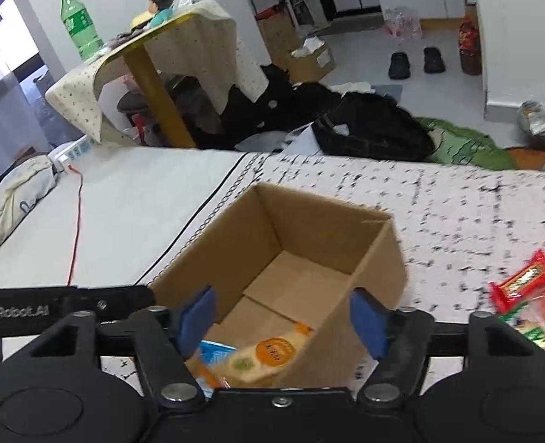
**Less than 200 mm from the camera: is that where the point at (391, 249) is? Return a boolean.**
False

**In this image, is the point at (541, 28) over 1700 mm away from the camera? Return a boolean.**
False

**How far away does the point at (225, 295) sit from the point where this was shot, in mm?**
355 mm

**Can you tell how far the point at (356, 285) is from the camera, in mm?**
226 mm

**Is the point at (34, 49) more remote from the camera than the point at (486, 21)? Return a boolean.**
True

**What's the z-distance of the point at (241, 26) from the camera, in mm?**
1570 mm

